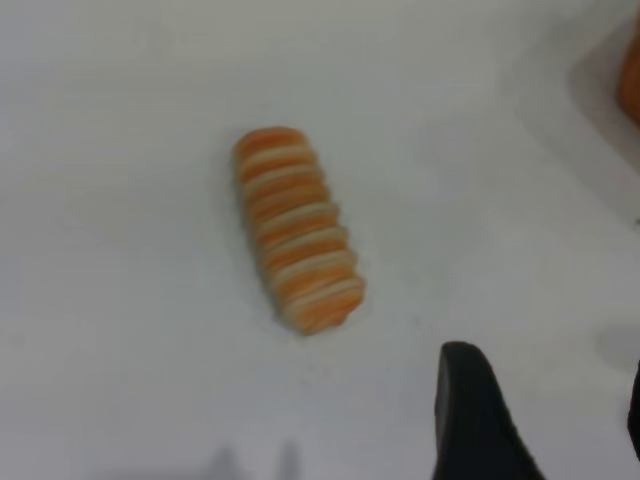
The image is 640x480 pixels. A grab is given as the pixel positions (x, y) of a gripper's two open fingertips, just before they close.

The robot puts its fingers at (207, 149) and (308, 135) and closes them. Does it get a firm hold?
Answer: No

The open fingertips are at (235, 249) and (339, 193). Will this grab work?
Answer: Yes

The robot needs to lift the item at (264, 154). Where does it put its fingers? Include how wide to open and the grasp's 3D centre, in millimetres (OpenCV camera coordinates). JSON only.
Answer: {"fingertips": [[235, 247], [349, 219]], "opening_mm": 83, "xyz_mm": [-23, -10, 425]}

